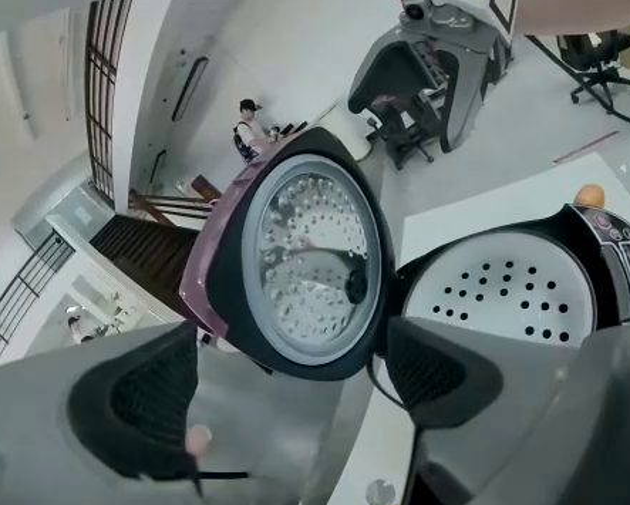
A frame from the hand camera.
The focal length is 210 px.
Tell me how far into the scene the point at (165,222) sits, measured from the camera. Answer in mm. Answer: 3529 mm
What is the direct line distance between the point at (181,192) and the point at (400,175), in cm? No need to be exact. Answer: 469 cm
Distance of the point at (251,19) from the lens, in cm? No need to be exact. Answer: 154 cm
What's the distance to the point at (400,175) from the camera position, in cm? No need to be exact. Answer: 220 cm
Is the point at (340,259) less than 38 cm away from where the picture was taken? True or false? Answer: True
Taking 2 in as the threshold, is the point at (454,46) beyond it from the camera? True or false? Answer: True
